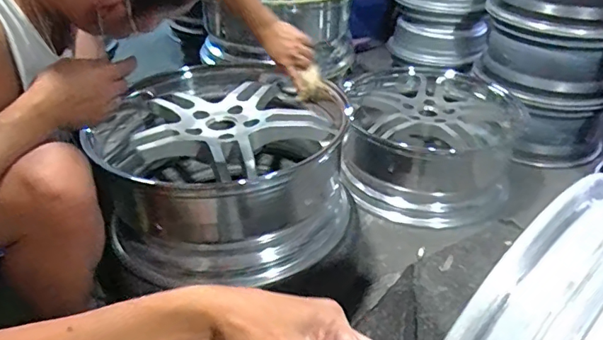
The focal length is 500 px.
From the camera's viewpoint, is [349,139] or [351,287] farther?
[349,139]

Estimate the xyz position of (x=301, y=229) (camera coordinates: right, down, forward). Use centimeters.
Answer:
(0.1, 10.4, 87.6)

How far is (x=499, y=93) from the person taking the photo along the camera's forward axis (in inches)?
50.54

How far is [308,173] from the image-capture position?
82.7 centimetres

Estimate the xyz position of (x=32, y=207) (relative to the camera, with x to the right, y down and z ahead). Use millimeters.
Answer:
(-321, 45, 594)

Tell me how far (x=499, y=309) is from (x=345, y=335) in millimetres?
115

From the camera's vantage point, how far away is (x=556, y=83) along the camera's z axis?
1439 mm

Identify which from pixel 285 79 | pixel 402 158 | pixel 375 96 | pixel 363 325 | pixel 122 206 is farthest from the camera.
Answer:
pixel 375 96

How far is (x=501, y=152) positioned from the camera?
1.185m

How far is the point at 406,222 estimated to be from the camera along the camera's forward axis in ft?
4.332

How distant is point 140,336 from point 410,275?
84.0cm

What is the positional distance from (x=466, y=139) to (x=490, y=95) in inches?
6.95

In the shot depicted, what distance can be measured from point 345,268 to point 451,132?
44.3cm

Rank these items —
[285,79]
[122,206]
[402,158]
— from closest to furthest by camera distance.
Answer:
1. [122,206]
2. [285,79]
3. [402,158]

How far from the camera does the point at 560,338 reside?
34.7 centimetres

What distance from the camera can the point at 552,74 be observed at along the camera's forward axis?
143.6 centimetres

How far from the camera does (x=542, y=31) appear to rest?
140.7 centimetres

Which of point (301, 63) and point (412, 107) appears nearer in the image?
point (301, 63)

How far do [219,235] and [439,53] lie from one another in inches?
47.84

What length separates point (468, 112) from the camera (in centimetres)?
135.3

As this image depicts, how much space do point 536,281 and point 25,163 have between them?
54.8 centimetres

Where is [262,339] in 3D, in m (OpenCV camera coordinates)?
(-0.025, 0.109, 0.320)

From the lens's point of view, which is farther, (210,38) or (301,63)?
(210,38)
